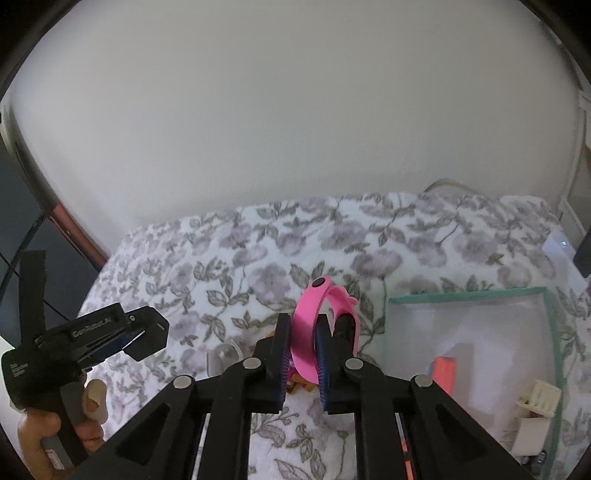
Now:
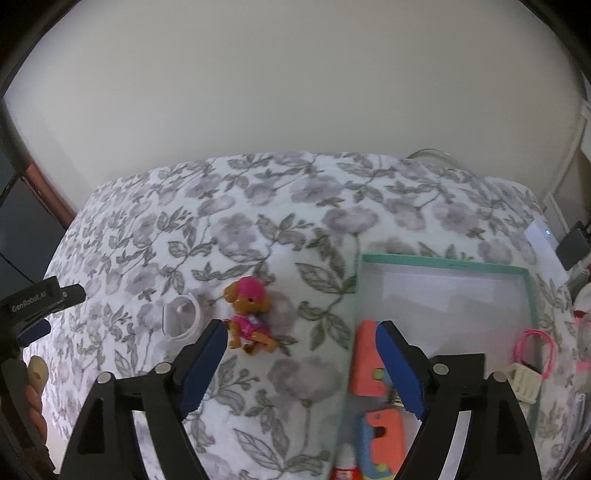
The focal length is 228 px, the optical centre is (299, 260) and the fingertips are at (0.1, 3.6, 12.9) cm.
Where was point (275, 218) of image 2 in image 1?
[307, 267]
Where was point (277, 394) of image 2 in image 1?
[316, 427]
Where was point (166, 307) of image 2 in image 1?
[210, 353]
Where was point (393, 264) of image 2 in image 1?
[418, 303]
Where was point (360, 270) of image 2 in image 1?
[388, 311]
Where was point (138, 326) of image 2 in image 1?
[182, 369]
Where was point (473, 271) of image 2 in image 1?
[494, 299]
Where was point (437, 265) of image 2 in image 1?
[459, 299]
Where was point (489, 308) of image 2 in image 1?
[511, 331]
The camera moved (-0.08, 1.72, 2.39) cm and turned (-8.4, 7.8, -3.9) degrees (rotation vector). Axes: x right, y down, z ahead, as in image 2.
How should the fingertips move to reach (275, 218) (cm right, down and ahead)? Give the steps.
In image 1: (307, 267)
Lens distortion: small
Without the rotation = (307, 267) rotated by (8.4, -7.8, 3.9) degrees = (276, 233)
Disparity in y = 233 - 218 = 15 px
Pixels from centre = 233 - 260 = -27 px
Depth = (focal length × move down - pixels from centre × move ahead) / disparity = (228 × 1.72 - (-27) × 2.39) / 15 = (392.16 - (-64.53)) / 15 = 456.69 / 15 = 30.4 cm
Right of the camera = (x - centre x) × depth / focal length = (275 - 299) × 30.4 / 228 = -3.2 cm
Down from the camera = (y - centre y) × depth / focal length = (218 - 260) × 30.4 / 228 = -5.6 cm
Offset = (right, down, depth) - fingertips = (-3.2, -5.6, 30.4) - (0.1, 3.6, 12.9) = (-3.3, -9.2, 17.5) cm
Would the fingertips close on that exact spot? no
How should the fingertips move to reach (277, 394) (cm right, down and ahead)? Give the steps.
In image 1: (316, 427)
Lens distortion: too large to triangulate
Depth by eye ≈ 19.0 cm
Right of the camera ≈ -2.1 cm
Down from the camera ≈ 12.8 cm
Offset = (right, down, depth) - fingertips = (-2.1, 12.8, 19.0) - (0.1, 3.6, 12.9) = (-2.2, 9.2, 6.1) cm
Would the fingertips close on that exact spot? no
